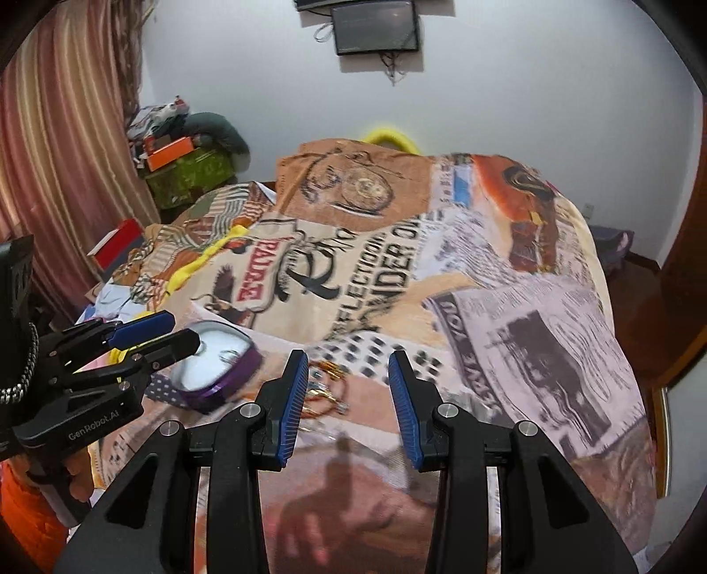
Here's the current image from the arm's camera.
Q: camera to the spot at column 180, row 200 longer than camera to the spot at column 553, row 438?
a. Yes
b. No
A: a
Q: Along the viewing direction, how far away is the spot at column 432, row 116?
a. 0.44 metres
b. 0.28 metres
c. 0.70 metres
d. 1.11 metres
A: d
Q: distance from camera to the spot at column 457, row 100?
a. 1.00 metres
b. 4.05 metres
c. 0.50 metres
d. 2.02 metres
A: a
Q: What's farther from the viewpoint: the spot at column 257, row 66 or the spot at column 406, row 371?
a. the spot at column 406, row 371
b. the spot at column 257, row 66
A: b
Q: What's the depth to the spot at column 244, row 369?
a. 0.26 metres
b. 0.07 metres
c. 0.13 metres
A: a
